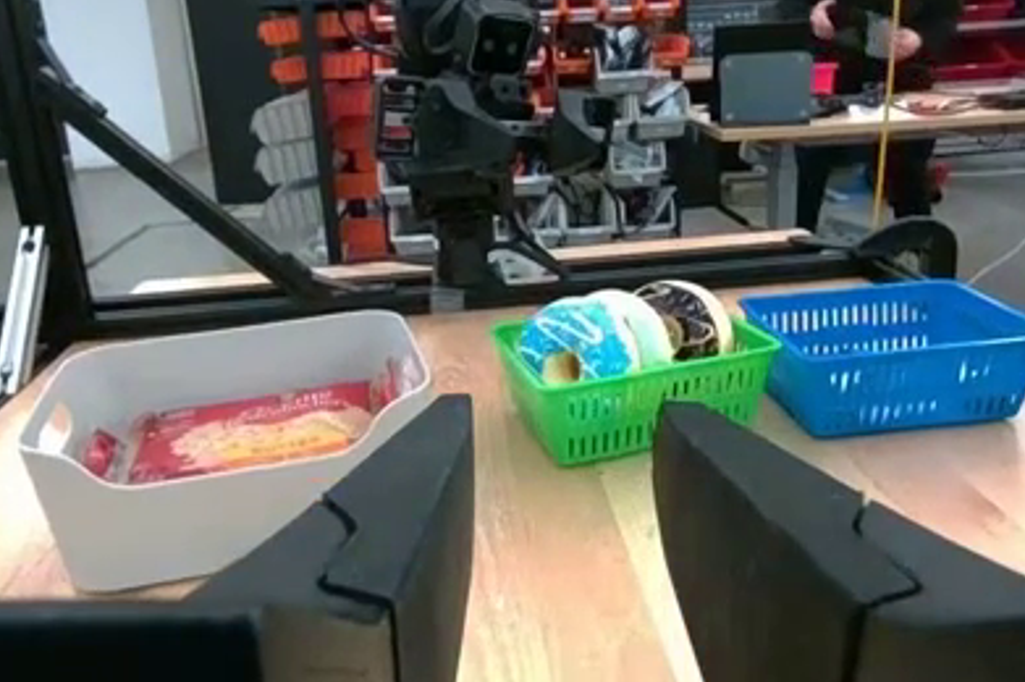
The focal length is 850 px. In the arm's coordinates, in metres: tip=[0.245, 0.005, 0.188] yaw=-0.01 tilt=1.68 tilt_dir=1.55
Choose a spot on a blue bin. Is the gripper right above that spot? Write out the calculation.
Blue bin: pixel (908, 355)
Spot straight below the gripper: below the picture
Error right in the picture ≈ 0.218 m
Error up in the picture ≈ 0.345 m
Picture right, in the arm's axes = (cos(yaw), sin(yaw)) = (cos(-0.01), sin(-0.01)) = (1.000, -0.010)
Picture up, in the arm's axes = (-sin(yaw), cos(yaw)) = (0.010, 1.000)
Move = error right × picture right + error up × picture up = 0.218 × (1.000, -0.010) + 0.345 × (0.010, 1.000) = (0.221, 0.343) m
New position = tip + move = (0.245, 0.005) + (0.221, 0.343) = (0.466, 0.348) m
Length of the move = √(0.221² + 0.343²) = 0.408 m
Lined up (within 0.02 m)? 0.408 ≥ 0.02, so no
